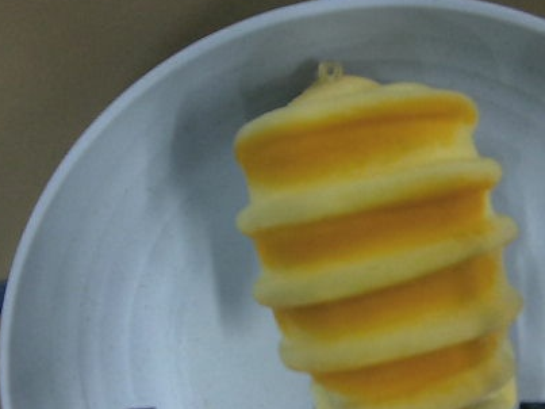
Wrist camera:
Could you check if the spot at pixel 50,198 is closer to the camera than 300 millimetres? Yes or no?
yes
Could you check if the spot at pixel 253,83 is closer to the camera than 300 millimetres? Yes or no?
yes
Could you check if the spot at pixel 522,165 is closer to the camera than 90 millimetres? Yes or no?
no
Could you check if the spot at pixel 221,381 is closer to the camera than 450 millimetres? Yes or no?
yes
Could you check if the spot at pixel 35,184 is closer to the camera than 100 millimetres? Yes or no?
no
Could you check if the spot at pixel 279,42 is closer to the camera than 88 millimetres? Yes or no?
no
